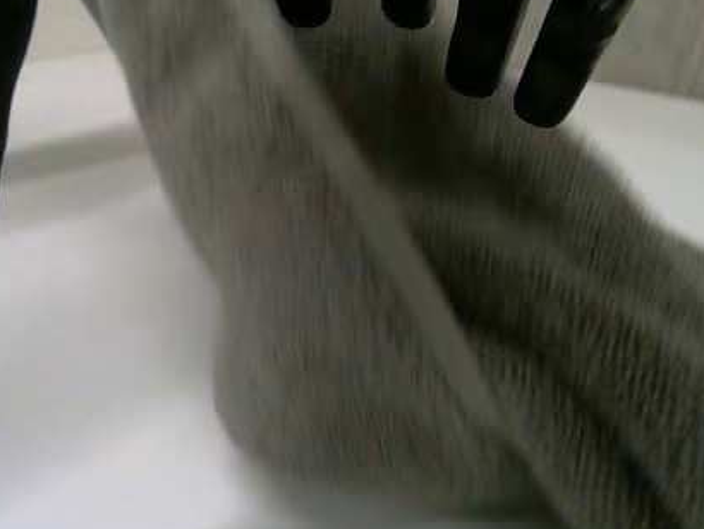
> Am I right that the point at (x=682, y=152) is closer to the camera than the point at (x=648, y=100), or not? Return a boolean.
True
> For this image, determine the depth of the point at (x=641, y=86). (in meters) Digits only.
0.689
> Say the depth of the point at (x=639, y=12). (in meters) Digits only.
0.668
